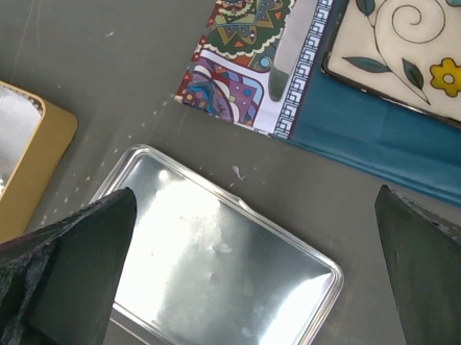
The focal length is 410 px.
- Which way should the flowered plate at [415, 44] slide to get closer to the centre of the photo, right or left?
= left
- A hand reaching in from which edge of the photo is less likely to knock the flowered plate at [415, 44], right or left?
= left
